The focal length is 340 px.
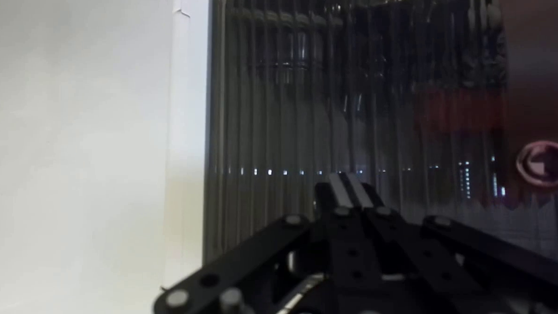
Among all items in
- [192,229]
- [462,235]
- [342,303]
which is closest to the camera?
[342,303]

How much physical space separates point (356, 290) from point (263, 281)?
0.030 metres

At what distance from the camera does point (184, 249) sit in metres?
0.242

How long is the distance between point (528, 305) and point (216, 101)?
21.2 centimetres

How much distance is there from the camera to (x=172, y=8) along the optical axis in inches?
10.67

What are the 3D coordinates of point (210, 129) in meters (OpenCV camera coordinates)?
(-0.050, -0.020, 0.250)

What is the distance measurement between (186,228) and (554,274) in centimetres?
20.5

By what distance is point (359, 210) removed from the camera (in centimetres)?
13.4

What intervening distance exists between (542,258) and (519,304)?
0.016m

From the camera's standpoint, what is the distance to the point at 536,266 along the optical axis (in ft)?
0.331

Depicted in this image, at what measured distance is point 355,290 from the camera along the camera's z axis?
81 millimetres

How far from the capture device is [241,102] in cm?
38.2

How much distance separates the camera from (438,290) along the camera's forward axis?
0.085m

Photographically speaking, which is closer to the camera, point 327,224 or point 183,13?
point 327,224

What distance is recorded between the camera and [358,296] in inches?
3.09

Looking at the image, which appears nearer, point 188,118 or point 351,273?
point 351,273

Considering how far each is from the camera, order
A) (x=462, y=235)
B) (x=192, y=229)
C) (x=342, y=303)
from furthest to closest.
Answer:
(x=192, y=229)
(x=462, y=235)
(x=342, y=303)

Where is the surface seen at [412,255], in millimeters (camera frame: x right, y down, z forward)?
(38, 28, 98)

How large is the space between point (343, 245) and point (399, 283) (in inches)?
0.70

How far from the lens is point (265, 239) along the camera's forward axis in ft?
0.358

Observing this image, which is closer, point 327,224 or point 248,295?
point 248,295

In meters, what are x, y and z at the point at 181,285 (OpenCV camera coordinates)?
(-0.025, 0.033, 0.089)

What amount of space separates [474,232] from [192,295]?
94 mm
